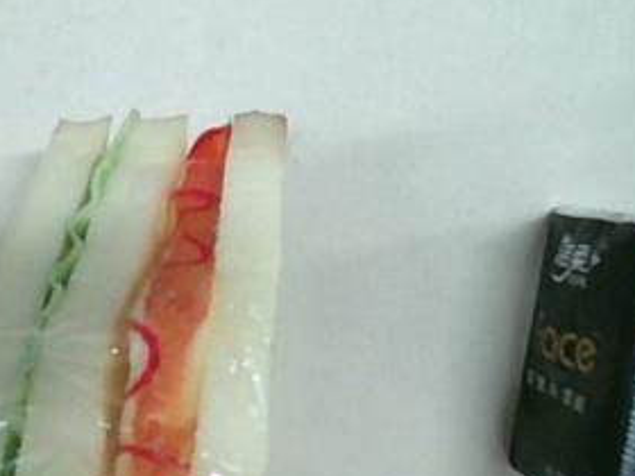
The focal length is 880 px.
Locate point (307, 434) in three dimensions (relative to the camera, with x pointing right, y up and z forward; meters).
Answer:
(-0.003, -0.055, 0.246)

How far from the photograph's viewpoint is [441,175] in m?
0.249

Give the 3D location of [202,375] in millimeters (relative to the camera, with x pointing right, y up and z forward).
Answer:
(-16, -19, 121)

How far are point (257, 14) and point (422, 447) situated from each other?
0.420ft

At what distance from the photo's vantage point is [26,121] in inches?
8.77

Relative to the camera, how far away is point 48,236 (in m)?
0.141

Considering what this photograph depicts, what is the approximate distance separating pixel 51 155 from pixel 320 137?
9.8 cm

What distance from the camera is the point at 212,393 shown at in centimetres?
12.1

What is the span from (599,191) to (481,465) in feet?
0.278

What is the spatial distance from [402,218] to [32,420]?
0.149 meters

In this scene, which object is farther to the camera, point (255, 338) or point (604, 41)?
point (604, 41)

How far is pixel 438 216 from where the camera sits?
250 mm

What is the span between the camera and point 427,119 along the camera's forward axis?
247 mm

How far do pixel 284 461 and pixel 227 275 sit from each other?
0.416 ft

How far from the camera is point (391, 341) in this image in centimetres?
25.0

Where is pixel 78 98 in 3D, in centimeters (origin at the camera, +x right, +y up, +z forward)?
(-6.2, 3.6, 22.5)

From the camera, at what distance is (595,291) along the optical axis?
23.2 cm

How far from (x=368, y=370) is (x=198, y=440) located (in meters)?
0.136

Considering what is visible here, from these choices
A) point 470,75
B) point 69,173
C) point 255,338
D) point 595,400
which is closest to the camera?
point 255,338

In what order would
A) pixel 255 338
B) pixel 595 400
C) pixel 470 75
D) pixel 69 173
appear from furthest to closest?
pixel 470 75
pixel 595 400
pixel 69 173
pixel 255 338

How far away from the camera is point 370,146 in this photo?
0.244 metres

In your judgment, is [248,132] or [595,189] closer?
[248,132]

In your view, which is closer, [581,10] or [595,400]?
[595,400]
